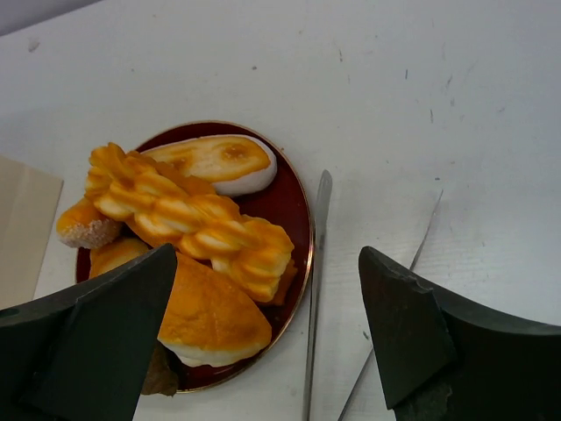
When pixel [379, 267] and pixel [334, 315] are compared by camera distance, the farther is pixel [334, 315].
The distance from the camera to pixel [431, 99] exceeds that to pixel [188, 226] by 2in.
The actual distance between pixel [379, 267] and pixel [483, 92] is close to 12in.
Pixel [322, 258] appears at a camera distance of 14in.
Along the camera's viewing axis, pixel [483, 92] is 13in out.
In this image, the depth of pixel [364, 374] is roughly 12in.
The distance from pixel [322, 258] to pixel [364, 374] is 5in.
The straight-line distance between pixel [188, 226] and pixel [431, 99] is 11in.
